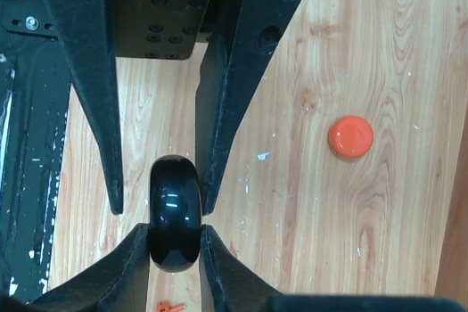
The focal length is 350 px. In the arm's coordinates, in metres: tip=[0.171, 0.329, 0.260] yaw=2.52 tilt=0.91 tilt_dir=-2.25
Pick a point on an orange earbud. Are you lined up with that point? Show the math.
Orange earbud: at (164, 308)
Where the gripper would land if it went straight down: (175, 234)
Gap right in the picture ≈ -0.002 m
Gap up in the picture ≈ -0.105 m
Picture right, in the arm's axes = (cos(yaw), sin(yaw)) = (cos(2.52), sin(2.52)) = (-0.813, 0.582)
Picture up, in the arm's axes = (-sin(yaw), cos(yaw)) = (-0.582, -0.813)
Move = gap right * picture right + gap up * picture up = -0.002 * (-0.813, 0.582) + (-0.105) * (-0.582, -0.813) = (0.063, 0.084) m
Goal = tip + move = (0.171, 0.329) + (0.063, 0.084) = (0.234, 0.413) m
Length of the move = sqrt(0.063^2 + 0.084^2) = 0.105 m
Lined up (within 0.02 m)? 0.105 >= 0.02, so no
